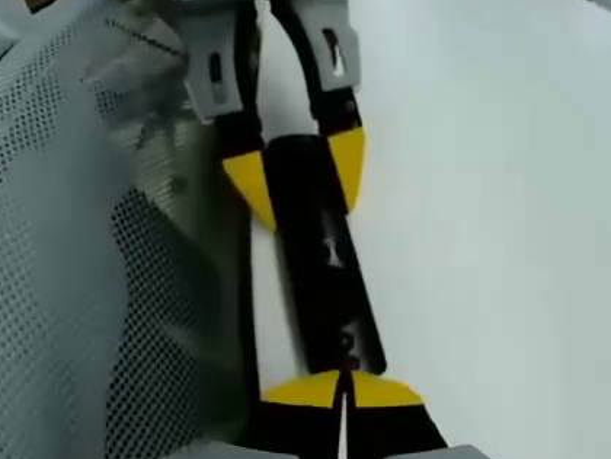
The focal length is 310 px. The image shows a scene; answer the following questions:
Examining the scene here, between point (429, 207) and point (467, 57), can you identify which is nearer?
point (429, 207)

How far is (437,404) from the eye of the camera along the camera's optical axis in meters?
0.13

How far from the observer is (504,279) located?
15.1 cm

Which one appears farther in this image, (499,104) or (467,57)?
(467,57)

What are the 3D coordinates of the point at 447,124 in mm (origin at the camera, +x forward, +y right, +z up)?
(203, 104, 79)

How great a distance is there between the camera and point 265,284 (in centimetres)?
16.6

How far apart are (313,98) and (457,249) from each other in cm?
11.7

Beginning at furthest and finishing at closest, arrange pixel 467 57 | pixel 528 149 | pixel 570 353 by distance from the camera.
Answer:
1. pixel 467 57
2. pixel 528 149
3. pixel 570 353

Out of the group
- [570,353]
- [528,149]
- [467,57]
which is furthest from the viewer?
[467,57]

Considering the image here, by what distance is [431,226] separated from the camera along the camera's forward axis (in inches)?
6.71

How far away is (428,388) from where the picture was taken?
0.436 ft

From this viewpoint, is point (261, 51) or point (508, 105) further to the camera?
point (261, 51)

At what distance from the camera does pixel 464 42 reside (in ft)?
0.84

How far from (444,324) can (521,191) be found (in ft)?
0.36

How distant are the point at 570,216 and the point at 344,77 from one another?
0.18 metres

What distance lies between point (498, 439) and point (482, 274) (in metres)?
0.10

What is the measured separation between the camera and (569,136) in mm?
191

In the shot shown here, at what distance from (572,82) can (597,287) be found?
25.5 centimetres

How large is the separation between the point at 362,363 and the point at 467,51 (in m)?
0.30

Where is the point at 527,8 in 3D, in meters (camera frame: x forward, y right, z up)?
(0.316, 0.360, 0.377)

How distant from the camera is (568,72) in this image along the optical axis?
0.23 metres

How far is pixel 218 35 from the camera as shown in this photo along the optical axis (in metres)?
0.13

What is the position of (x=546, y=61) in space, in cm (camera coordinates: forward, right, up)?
(24.1, 27.7, 20.0)
